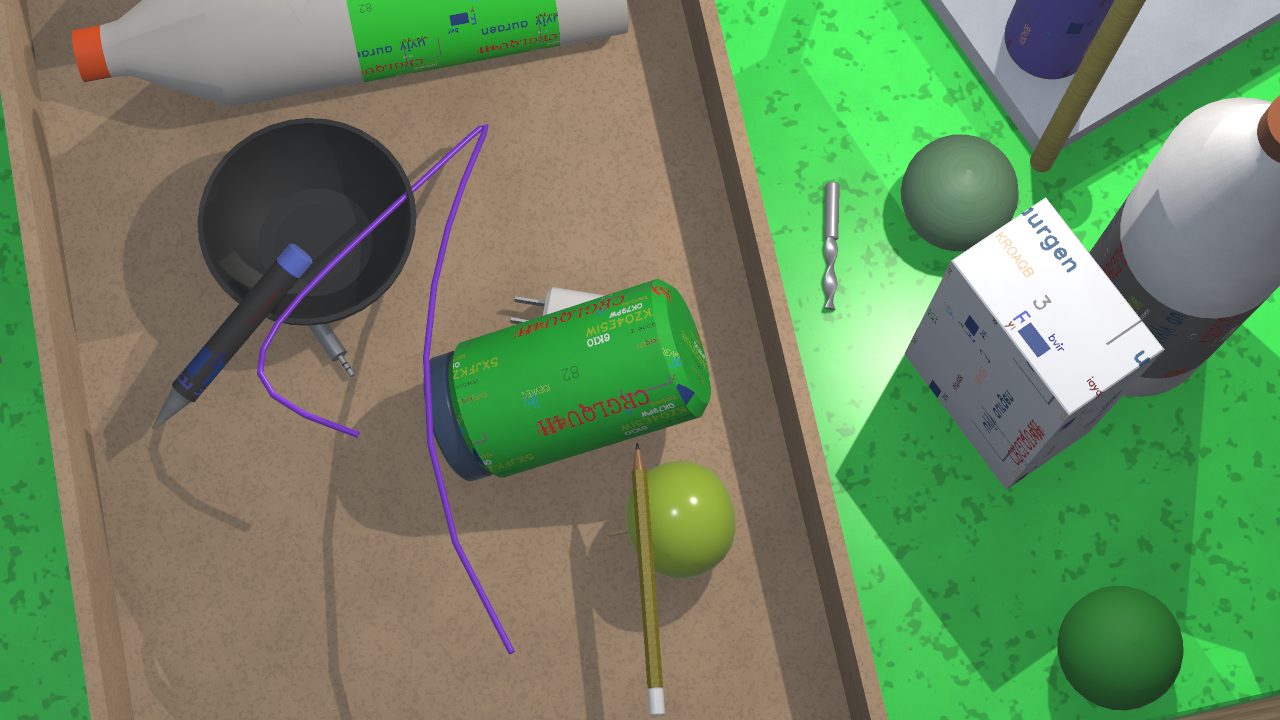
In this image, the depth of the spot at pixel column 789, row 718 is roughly 1.20 meters.
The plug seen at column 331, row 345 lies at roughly 1.24 meters from the camera.
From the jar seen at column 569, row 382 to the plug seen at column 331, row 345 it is 0.17 meters.
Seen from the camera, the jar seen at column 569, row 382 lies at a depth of 1.15 meters.
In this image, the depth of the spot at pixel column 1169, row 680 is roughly 1.16 meters.
